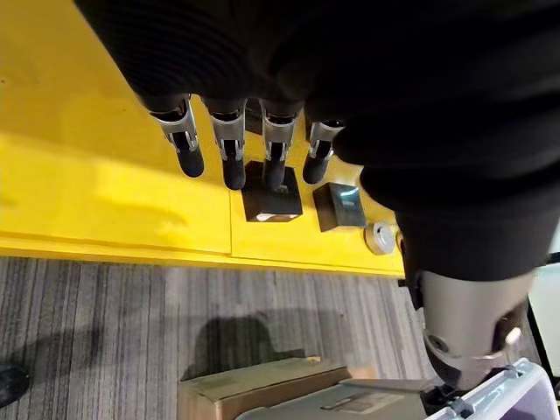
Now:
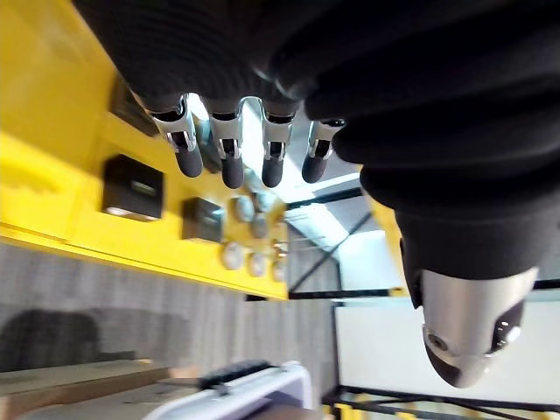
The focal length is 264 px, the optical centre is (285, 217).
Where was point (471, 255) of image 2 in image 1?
on the gripper
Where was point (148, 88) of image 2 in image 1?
on the gripper
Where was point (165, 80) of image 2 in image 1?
on the gripper
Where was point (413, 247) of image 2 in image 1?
on the gripper
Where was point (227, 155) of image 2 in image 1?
on the gripper
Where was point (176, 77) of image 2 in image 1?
on the gripper
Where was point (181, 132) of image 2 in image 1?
on the gripper
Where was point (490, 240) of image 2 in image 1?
on the gripper
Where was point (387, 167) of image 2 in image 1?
on the gripper
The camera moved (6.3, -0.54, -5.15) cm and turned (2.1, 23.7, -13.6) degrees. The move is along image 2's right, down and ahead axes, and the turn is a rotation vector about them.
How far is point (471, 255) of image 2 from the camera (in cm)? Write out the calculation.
Match in image 1: it moves with the camera, so can't triangulate
Estimated depth ≈ 6.6 cm
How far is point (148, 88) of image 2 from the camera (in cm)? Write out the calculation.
Match in image 1: it moves with the camera, so can't triangulate
Estimated depth ≈ 7.8 cm
